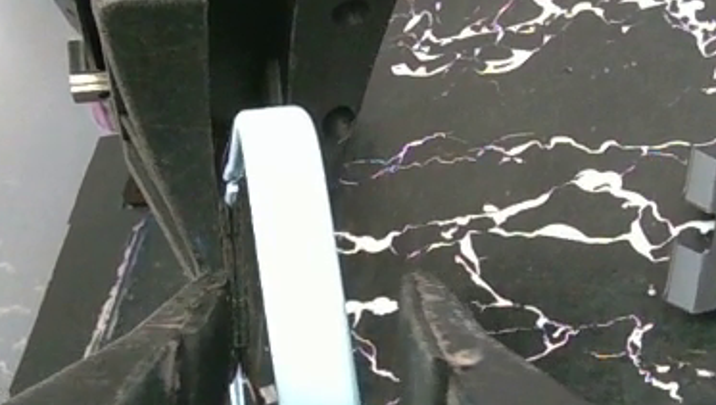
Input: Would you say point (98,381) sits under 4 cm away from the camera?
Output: No.
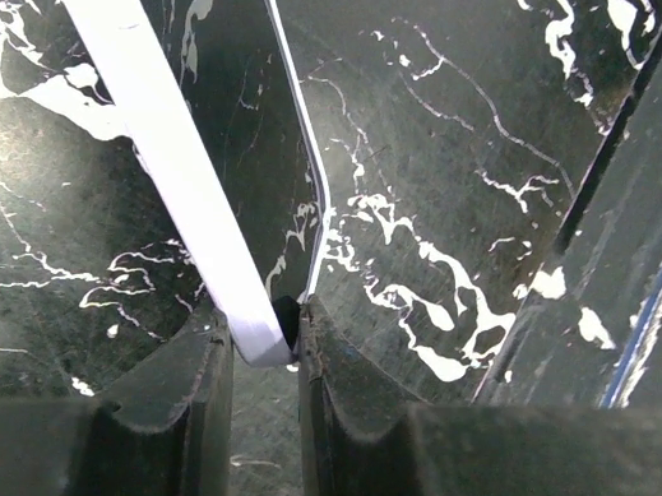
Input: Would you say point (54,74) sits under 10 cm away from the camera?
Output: No.
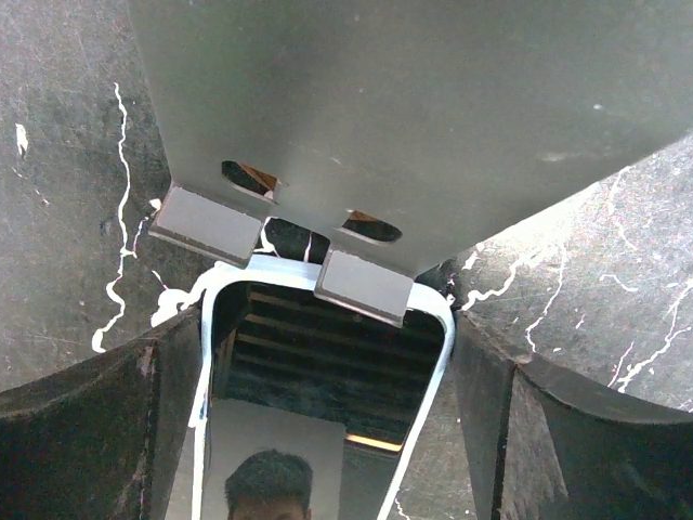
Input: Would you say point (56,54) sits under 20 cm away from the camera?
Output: Yes.
